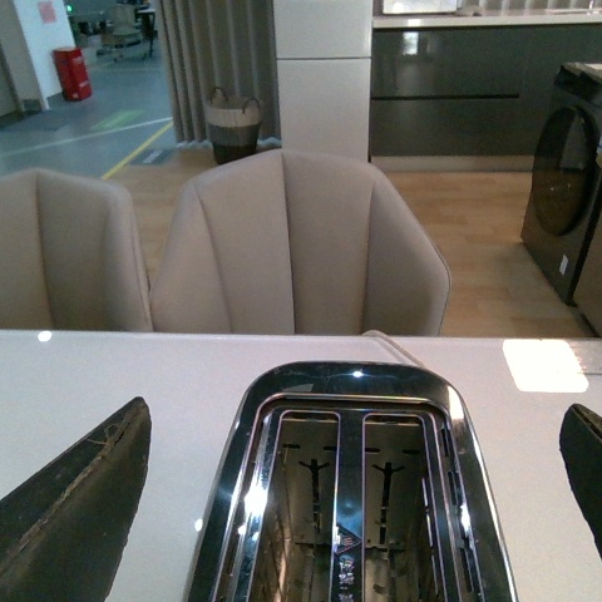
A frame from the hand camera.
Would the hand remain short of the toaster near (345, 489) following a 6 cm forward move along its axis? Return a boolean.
True
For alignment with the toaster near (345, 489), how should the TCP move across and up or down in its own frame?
Right: 0.9 cm, down: 15.0 cm
